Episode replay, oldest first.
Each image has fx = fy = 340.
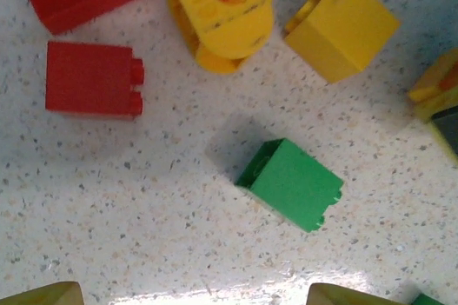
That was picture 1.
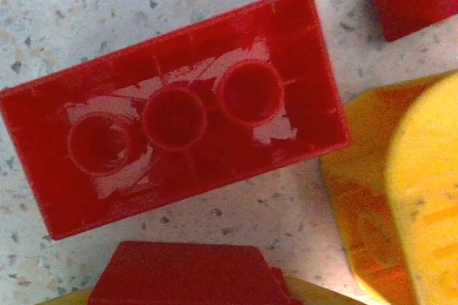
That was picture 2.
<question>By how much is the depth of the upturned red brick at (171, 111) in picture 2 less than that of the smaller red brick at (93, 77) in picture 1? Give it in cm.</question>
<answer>8.7</answer>
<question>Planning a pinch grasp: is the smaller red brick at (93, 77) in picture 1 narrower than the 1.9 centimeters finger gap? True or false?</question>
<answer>False.</answer>
